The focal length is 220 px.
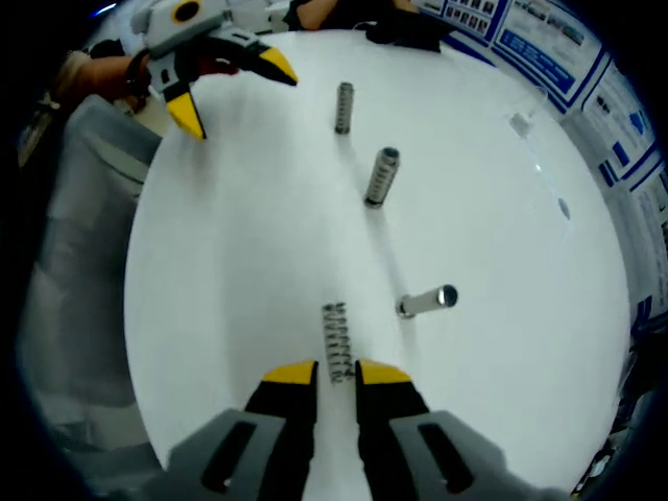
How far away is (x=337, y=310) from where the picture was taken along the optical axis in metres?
0.142

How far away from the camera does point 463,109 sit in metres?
0.245

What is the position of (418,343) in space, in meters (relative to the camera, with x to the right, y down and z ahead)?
(0.056, 0.060, 0.138)

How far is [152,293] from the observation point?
0.134 m

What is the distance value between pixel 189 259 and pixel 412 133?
252mm

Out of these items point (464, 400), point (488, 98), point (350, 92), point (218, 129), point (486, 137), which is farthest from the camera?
point (488, 98)

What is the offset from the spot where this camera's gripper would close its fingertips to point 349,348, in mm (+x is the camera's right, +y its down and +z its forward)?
(3, -3, 9)

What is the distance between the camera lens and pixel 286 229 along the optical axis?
15.9cm

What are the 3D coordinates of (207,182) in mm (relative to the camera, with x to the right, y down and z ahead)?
(-121, -70, 170)

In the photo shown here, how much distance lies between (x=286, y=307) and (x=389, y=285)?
7.2cm

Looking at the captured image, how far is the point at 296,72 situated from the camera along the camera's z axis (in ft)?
0.807

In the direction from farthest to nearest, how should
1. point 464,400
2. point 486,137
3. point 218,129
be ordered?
point 486,137 → point 218,129 → point 464,400

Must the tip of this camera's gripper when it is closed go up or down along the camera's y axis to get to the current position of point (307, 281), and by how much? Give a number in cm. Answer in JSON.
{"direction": "up", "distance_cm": 4.6}

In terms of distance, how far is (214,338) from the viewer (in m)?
0.129

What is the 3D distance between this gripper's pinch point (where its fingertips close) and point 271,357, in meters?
0.047

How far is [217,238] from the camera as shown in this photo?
153 millimetres

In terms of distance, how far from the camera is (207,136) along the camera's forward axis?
191 mm

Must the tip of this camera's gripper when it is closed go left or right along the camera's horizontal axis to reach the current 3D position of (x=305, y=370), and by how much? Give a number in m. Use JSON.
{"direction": "left", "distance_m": 0.019}

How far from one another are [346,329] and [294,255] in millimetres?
62

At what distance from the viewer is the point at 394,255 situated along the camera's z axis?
0.516ft

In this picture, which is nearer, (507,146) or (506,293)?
(506,293)

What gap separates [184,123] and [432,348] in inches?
9.43

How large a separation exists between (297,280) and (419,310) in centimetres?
8.1

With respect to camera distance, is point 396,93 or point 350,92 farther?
point 396,93

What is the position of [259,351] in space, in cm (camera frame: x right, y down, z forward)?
(-5.2, 6.2, 13.0)

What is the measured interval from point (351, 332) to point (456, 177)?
0.178m

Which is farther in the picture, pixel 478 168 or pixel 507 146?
pixel 507 146
